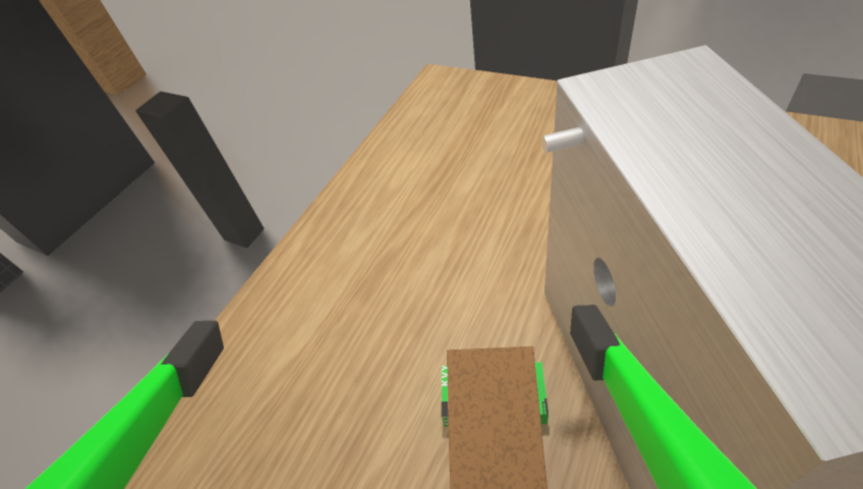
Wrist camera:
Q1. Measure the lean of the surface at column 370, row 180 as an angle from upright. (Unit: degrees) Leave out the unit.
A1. 90

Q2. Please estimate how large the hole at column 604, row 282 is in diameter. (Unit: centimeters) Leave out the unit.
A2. 2.3

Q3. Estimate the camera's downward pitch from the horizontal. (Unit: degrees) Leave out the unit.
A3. 49

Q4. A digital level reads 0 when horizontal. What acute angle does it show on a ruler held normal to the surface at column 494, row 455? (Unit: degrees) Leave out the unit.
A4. 75

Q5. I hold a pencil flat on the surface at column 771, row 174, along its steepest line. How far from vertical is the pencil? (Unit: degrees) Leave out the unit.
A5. 90

